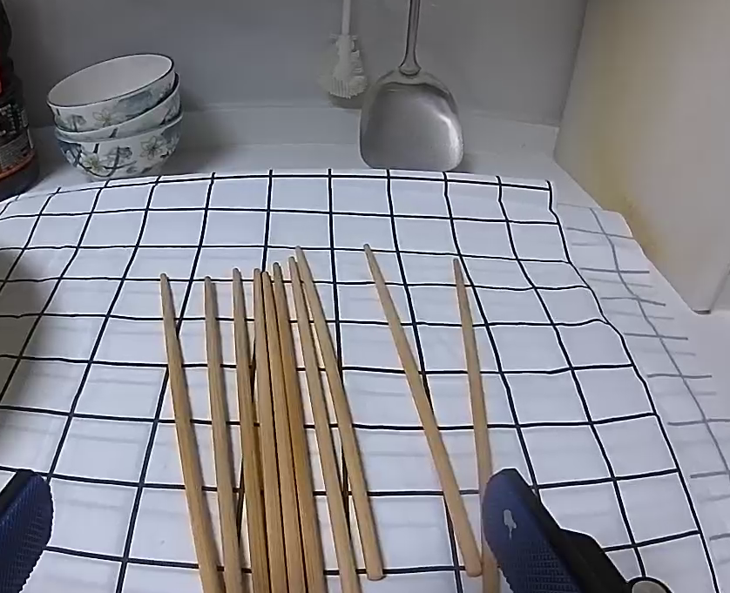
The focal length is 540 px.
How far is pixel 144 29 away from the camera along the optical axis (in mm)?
443

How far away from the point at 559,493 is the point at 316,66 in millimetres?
435

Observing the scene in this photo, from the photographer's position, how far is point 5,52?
36.7 centimetres

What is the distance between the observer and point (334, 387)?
0.277 m

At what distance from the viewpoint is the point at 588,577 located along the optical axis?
0.238ft

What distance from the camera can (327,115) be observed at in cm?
52.5

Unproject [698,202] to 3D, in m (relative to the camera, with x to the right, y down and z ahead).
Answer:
(0.274, -0.080, 0.371)

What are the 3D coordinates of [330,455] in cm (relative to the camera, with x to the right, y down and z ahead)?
(-1.5, 7.4, 24.3)

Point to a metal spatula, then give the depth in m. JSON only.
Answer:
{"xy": [411, 111], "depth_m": 0.447}

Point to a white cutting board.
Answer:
(700, 76)

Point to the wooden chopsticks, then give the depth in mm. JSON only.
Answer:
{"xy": [282, 452], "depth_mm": 241}

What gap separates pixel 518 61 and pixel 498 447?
0.427 m

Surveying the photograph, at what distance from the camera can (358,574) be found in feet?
0.658

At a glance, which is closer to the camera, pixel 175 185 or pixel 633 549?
pixel 633 549

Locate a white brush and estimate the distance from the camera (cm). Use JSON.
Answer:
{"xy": [347, 58], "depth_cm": 48.1}

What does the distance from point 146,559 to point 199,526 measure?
0.028 m

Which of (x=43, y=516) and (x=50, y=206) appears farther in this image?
(x=50, y=206)

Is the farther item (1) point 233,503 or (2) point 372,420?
(2) point 372,420

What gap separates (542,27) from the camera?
49.7 cm

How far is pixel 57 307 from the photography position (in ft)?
1.002

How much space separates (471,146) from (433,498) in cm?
42.7
